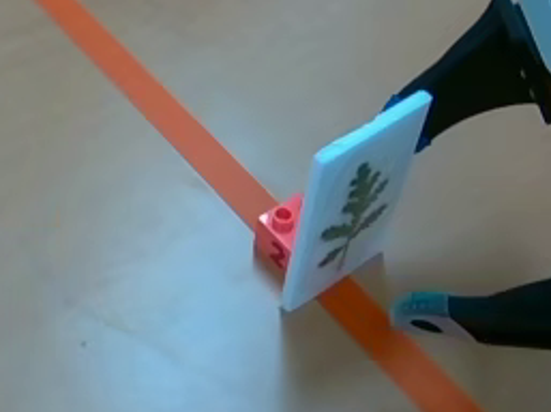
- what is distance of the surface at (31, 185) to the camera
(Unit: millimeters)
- Approx. 385mm
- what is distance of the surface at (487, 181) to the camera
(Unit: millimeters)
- Approx. 415mm
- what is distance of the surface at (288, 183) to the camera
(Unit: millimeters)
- Approx. 401mm
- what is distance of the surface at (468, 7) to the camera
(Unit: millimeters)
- Approx. 499mm
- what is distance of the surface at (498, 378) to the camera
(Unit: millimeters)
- Approx. 348mm
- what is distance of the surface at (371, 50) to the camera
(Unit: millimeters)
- Approx. 467mm
